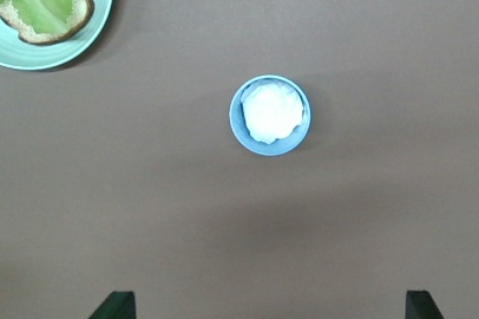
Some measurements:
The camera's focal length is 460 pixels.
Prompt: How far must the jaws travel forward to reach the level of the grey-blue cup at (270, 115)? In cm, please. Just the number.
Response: 36.0

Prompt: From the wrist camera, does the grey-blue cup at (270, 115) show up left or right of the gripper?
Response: left

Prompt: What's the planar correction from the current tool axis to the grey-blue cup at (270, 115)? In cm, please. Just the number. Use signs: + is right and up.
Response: (-2.5, 4.5)

